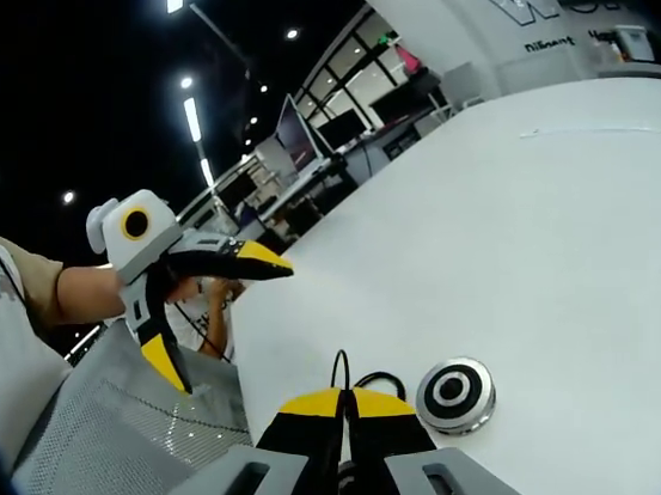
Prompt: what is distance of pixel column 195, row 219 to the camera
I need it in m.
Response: About 4.115m

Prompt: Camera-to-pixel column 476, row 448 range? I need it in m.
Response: About 0.078m

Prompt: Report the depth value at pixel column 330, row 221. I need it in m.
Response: About 0.589m

